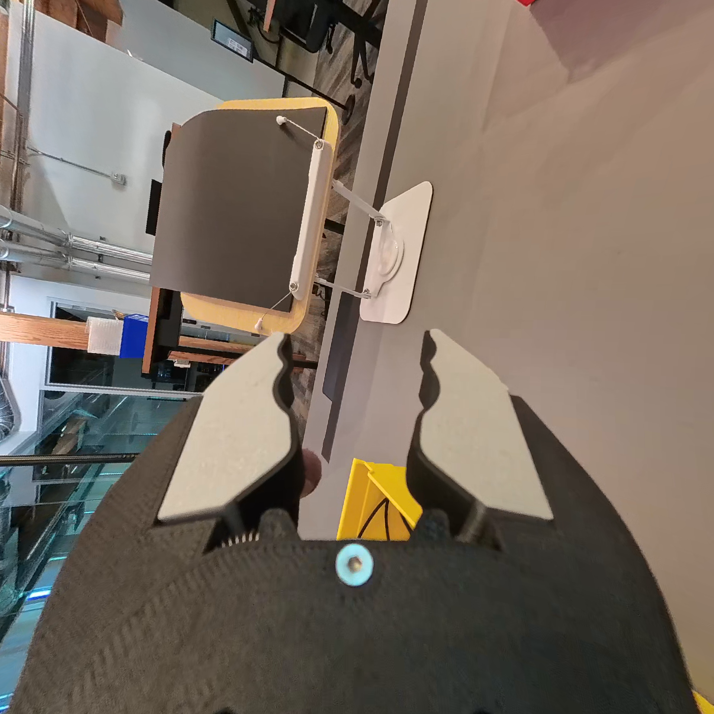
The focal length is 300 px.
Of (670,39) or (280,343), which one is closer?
(280,343)

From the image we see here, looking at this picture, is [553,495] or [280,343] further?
[280,343]

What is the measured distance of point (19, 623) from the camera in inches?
159.44

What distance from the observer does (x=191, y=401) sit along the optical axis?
3.45 inches

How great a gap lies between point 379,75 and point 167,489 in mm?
919

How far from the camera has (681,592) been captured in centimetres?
18.6

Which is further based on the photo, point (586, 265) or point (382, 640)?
point (586, 265)

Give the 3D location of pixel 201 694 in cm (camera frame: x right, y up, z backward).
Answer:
(-1.9, -4.2, -3.7)

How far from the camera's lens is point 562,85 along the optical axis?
0.297 metres

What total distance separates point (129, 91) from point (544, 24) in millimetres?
5117

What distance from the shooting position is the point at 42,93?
10.607ft

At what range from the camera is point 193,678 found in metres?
0.038

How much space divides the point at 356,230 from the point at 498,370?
505 millimetres

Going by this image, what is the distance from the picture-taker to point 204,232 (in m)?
0.490

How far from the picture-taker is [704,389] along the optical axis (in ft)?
0.618

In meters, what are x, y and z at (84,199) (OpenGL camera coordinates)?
(-3.217, 1.858, -3.542)

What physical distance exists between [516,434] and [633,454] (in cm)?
21.5

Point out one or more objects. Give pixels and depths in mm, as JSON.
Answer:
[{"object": "white stand", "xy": [398, 251], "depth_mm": 506}, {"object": "grey table", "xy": [579, 270], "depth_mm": 261}, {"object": "wood-edged dark panel", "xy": [231, 216], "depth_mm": 464}, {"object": "yellow bin", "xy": [376, 502], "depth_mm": 383}]
